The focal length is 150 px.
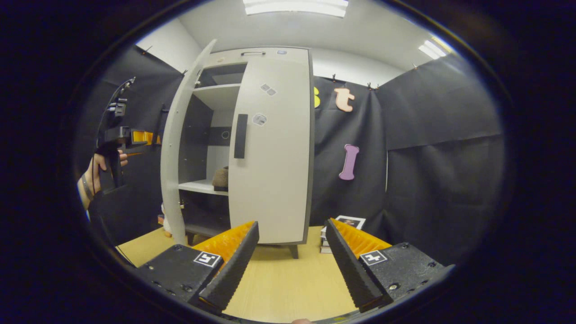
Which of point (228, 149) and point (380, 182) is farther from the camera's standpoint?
point (380, 182)

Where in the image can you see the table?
(279, 279)

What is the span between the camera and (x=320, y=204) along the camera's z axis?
41.81 inches

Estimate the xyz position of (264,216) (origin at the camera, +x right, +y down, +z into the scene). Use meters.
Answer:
(-0.080, 0.188, 0.440)

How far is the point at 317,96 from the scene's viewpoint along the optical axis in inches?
43.83

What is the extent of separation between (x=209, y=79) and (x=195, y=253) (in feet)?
2.70

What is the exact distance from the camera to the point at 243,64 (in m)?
0.49

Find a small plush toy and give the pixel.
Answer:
[165, 222]

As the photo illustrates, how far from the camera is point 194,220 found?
0.50 m

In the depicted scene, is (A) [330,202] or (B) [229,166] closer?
(B) [229,166]

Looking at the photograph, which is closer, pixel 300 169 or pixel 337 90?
pixel 300 169

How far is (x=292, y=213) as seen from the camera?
0.45 meters

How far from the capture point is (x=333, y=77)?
114.5 cm

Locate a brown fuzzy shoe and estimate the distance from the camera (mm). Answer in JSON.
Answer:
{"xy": [220, 177], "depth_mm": 435}

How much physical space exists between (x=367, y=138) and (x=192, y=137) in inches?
48.83

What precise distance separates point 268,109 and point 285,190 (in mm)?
310

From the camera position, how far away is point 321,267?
0.40 m

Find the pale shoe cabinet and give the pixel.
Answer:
(265, 54)

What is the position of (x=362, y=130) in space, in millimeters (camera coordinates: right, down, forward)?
(630, -343, 1087)

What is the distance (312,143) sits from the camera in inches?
18.44

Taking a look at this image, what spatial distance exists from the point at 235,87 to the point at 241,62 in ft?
0.56
